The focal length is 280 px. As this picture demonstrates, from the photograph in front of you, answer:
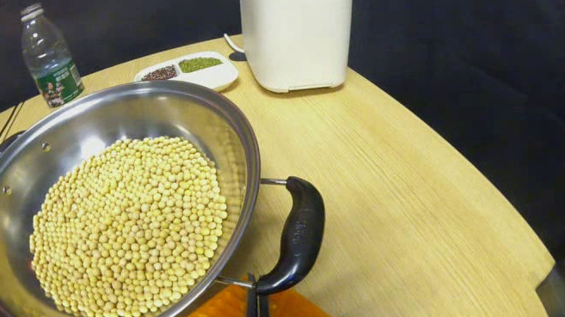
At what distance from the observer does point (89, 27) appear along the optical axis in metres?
0.416

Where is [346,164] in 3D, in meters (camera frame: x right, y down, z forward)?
(0.057, 0.006, 0.242)

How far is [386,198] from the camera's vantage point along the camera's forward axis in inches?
8.38

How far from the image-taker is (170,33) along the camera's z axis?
52.5 centimetres

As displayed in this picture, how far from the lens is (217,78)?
13.60 inches

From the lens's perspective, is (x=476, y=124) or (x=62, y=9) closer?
(x=62, y=9)

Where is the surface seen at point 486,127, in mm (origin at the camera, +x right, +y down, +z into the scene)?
(480, -82, 507)

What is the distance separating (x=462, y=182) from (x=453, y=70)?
45.5 cm

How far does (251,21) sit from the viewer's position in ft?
0.984

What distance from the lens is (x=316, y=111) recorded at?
0.305 m

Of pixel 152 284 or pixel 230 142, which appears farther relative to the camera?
pixel 230 142

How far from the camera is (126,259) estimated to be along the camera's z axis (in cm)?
15.5

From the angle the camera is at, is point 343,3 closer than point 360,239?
No

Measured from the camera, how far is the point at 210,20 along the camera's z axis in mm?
548

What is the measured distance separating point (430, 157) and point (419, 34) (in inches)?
19.28

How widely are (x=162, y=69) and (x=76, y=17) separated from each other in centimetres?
29.7

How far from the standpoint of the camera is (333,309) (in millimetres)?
145

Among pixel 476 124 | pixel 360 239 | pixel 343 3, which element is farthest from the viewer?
pixel 476 124

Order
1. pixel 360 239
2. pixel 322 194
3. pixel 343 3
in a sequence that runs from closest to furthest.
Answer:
pixel 360 239, pixel 322 194, pixel 343 3

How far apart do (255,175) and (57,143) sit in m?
0.220

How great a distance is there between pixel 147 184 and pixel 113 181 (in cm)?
3.4

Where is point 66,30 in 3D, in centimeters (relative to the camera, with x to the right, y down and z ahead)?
(-45.3, -32.1, 38.9)

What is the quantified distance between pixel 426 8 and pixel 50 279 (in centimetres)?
81.5
